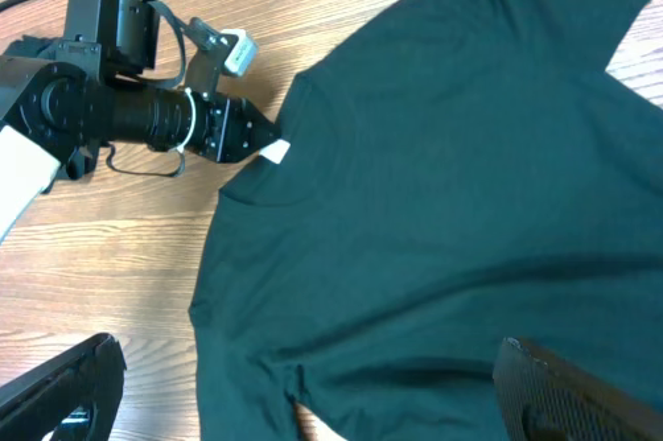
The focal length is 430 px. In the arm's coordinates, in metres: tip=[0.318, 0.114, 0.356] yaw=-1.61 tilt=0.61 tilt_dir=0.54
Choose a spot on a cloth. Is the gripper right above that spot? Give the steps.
Cloth: pixel (489, 205)
Where the gripper would land: (437, 260)
Gap right in the image ≈ 0.050 m
Gap up in the image ≈ 0.056 m
Image right, in the arm's axes = (cos(yaw), sin(yaw)) = (cos(-1.61), sin(-1.61)) = (-0.039, -0.999)
Image up, in the arm's axes = (-sin(yaw), cos(yaw)) = (0.999, -0.039)
Move = gap right · image right + gap up · image up = 0.050 · (-0.039, -0.999) + 0.056 · (0.999, -0.039) = (0.054, -0.052) m
Target = tip + move = (0.318, 0.114) + (0.054, -0.052) = (0.372, 0.062) m
Distance to move = √(0.054² + (-0.052)²) = 0.075 m
Lined up (within 0.02 m)? 0.075 ≥ 0.02, so no
